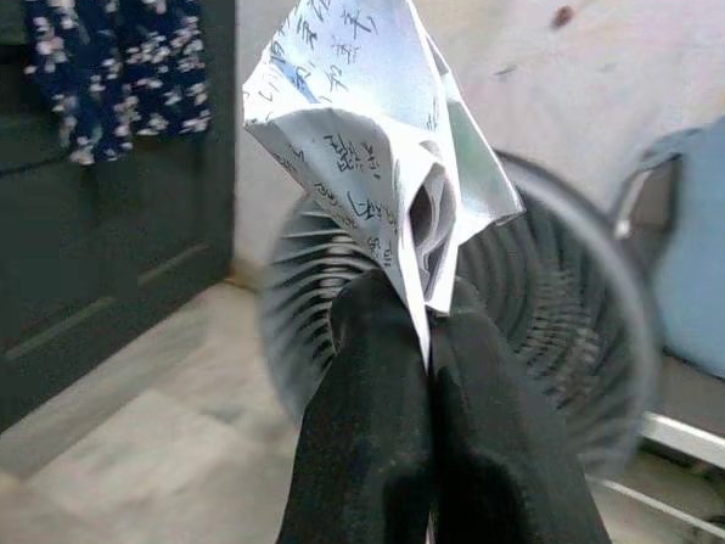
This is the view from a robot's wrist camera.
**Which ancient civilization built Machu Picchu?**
Machu Picchu was built by the Inca.

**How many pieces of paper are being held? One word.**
One

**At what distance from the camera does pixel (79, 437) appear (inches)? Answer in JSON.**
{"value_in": 35.6}

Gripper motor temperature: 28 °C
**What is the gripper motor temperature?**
28 °C

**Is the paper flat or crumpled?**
The paper is crumpled.

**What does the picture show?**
A dark gripper holds a crumpled sheet of paper with handwriting on it, in front of a grey ribbed round object, with a dark door and patterned fabric to the left.

